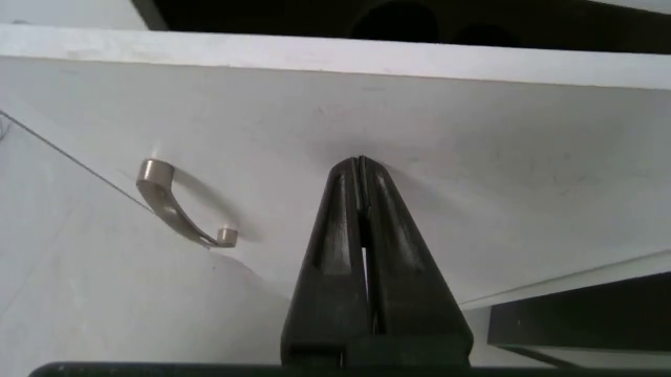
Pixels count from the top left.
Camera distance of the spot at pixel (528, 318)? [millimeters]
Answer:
639 millimeters.
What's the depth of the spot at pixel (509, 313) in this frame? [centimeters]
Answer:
72 centimeters.
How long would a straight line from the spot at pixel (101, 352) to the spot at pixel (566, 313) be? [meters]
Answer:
0.92 meters.
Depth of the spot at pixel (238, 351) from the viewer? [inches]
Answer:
29 inches.
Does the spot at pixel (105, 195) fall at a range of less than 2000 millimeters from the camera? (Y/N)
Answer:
Y.
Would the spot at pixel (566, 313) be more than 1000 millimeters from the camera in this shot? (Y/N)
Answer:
N.
